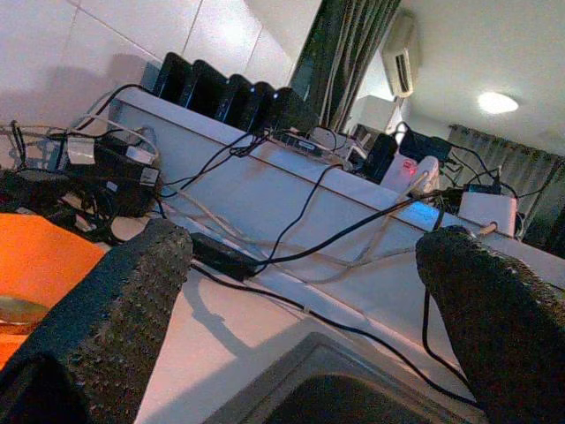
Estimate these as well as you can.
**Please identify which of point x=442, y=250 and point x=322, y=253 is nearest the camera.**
Point x=442, y=250

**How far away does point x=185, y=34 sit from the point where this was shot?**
89.1 centimeters

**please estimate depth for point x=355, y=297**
56.5 centimeters

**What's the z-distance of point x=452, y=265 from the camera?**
8.9 centimeters

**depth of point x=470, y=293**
8.2 centimeters

